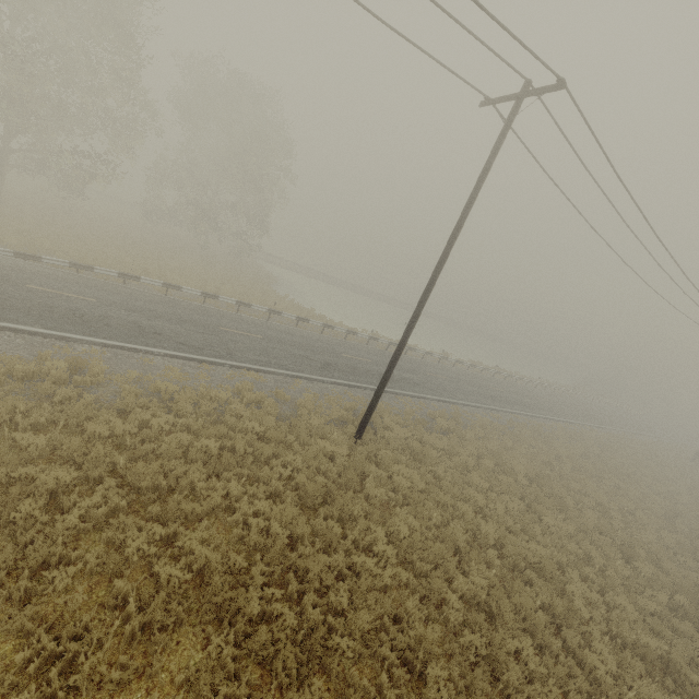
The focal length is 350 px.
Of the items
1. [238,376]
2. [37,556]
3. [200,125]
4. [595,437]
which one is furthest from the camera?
[200,125]

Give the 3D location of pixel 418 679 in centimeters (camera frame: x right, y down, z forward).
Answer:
(128, 609, 644)

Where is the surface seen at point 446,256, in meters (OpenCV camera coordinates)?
(3.03, -2.93, 10.95)

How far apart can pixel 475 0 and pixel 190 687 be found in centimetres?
1276

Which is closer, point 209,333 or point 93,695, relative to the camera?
point 93,695

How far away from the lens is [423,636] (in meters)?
6.59

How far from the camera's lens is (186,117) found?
30.3m

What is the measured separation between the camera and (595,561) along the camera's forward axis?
11.8m

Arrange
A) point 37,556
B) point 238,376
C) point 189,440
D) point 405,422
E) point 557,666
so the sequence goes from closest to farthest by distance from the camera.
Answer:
point 37,556 < point 557,666 < point 189,440 < point 238,376 < point 405,422

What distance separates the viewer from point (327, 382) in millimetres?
17078

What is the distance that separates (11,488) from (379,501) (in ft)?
27.6

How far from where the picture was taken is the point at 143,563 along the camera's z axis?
6430 mm

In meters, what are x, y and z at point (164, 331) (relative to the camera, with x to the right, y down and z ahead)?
(-7.81, -0.76, 14.75)

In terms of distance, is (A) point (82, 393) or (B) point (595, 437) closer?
(A) point (82, 393)

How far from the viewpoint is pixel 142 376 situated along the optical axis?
11.5 m

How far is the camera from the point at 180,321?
1634 cm

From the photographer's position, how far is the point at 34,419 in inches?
316

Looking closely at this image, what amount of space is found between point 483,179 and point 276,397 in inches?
406

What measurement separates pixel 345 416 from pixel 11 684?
10.8 meters

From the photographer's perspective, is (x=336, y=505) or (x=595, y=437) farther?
(x=595, y=437)

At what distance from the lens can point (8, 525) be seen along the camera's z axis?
6098mm
